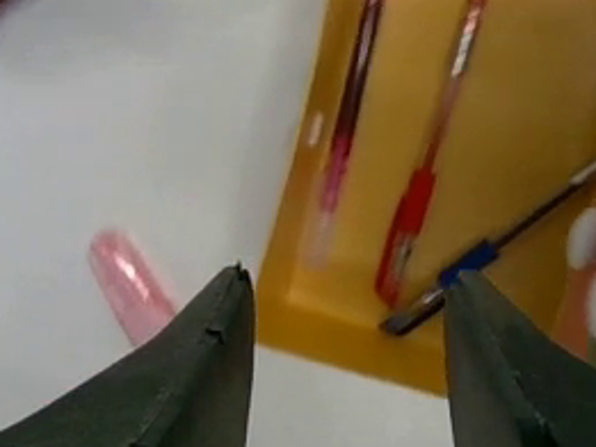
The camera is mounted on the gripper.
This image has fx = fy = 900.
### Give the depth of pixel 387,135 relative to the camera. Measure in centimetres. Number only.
41.1

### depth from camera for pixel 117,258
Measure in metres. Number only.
0.450

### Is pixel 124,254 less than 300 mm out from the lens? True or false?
False

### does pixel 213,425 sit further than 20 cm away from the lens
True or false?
False

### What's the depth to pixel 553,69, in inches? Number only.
15.3

